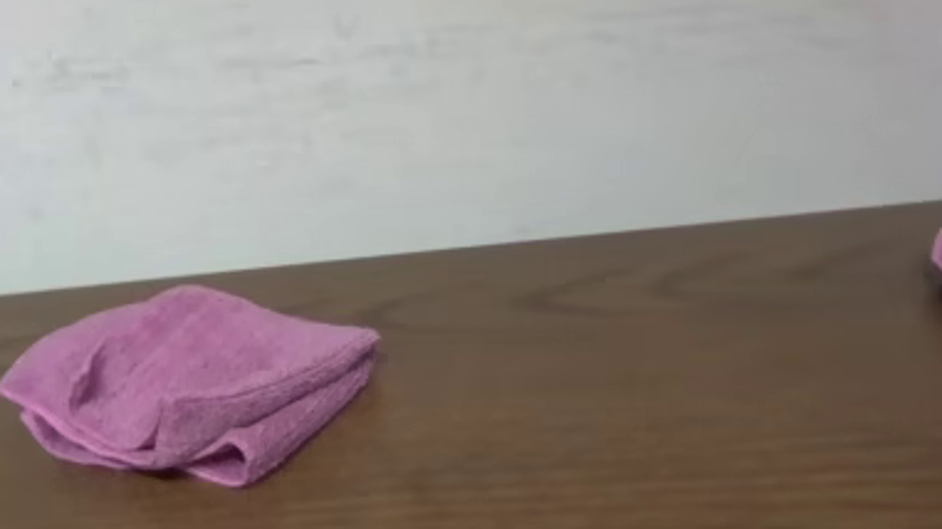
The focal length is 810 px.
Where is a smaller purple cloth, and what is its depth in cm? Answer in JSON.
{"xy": [223, 406], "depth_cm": 39.1}
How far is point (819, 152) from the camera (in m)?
0.655
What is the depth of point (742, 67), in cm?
62.3
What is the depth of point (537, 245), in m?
0.631
